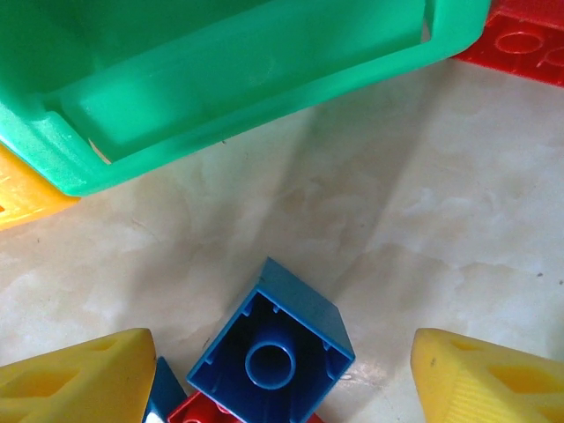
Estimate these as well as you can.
Consider two statements: the red lego near column 522, row 41 is to the right of the blue lego near column 270, row 365, and the red lego near column 522, row 41 is to the left of the blue lego near column 270, row 365. Which statement holds, the first claim or the second claim? Answer: the first claim
Which side of the frame, right or left, would you cut away to lose the red lego near column 522, row 41 while keeping the blue lego near column 270, row 365? Answer: right
After rotating the image 180 degrees, would the red lego near column 522, row 41 be shown higher than the blue lego near column 270, row 365? Answer: no
